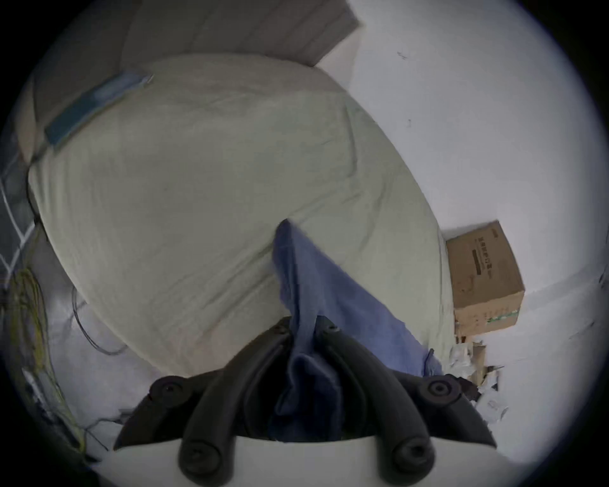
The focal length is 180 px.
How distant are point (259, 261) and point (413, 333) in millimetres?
358

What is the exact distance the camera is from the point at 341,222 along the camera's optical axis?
0.25 meters

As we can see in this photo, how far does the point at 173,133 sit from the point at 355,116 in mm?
632

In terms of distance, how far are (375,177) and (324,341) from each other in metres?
0.42

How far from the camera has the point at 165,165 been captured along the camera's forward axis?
0.390ft

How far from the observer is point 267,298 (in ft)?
0.49

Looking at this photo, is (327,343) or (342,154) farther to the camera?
(342,154)

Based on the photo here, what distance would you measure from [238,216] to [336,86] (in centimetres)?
85.3

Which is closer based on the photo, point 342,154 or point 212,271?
point 212,271

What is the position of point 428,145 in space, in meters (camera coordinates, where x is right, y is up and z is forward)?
(0.709, 0.567, 0.777)

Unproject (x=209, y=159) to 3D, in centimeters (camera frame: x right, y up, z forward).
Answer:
(-9.4, 8.4, 15.0)

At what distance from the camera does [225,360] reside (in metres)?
0.11

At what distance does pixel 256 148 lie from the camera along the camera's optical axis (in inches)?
7.57

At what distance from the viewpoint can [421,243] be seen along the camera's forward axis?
513 millimetres

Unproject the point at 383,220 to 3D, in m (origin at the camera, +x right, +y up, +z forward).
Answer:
(0.161, 0.050, 0.349)

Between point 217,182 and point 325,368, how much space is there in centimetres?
16.7

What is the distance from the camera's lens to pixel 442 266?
0.70 meters

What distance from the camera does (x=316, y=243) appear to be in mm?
208

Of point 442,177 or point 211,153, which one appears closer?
point 211,153

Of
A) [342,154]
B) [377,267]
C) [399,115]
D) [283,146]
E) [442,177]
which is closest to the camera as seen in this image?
[283,146]

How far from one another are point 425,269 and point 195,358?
0.58m

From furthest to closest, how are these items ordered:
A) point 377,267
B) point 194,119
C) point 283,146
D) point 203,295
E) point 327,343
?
1. point 377,267
2. point 283,146
3. point 194,119
4. point 203,295
5. point 327,343

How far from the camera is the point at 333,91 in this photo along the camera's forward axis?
20.60 inches
